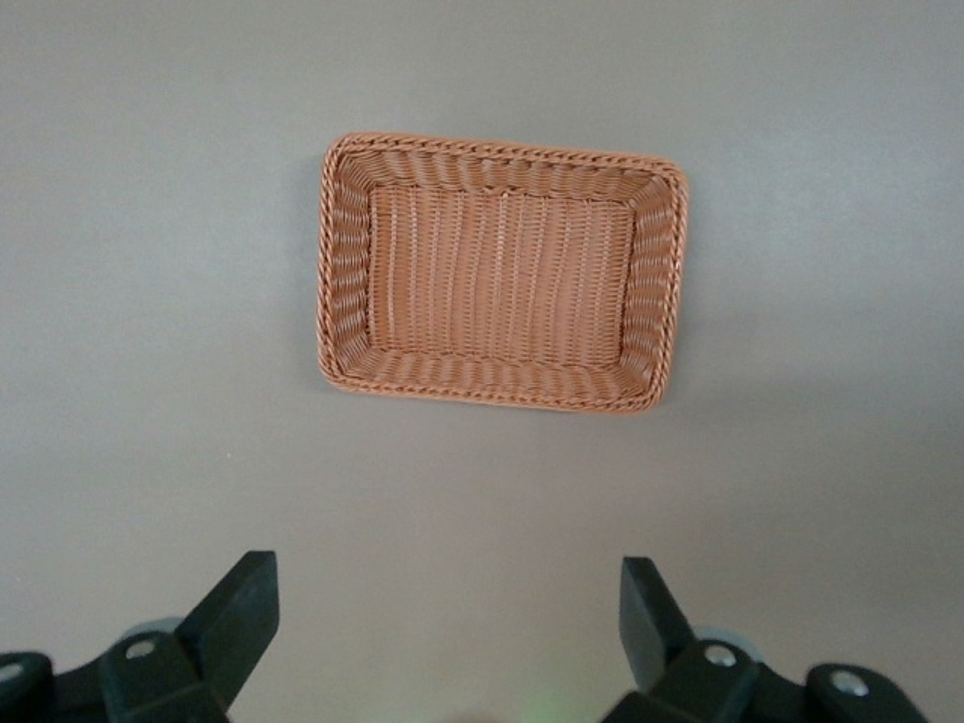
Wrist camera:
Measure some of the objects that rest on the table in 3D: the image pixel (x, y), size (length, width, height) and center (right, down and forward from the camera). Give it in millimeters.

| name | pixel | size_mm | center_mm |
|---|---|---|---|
| brown wicker basket | [466, 270] | [342, 246, 66] | [16, -84, 588] |

